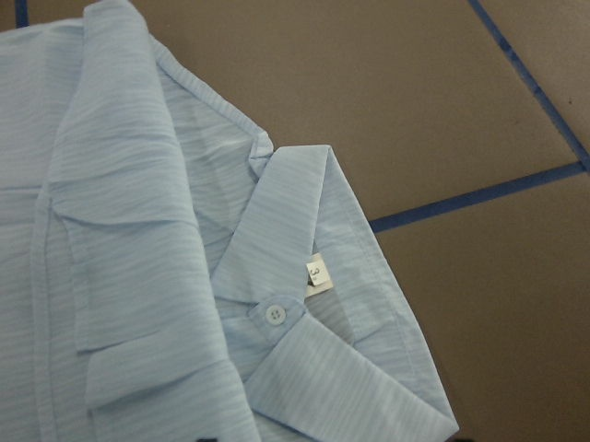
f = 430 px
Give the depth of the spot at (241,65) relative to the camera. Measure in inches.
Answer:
13.9 in
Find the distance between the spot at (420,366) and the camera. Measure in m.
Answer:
0.252 m
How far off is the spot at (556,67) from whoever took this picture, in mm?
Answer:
371 mm
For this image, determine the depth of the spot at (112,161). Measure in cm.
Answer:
29.8 cm
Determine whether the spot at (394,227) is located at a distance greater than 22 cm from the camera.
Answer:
Yes
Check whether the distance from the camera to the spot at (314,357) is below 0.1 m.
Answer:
No
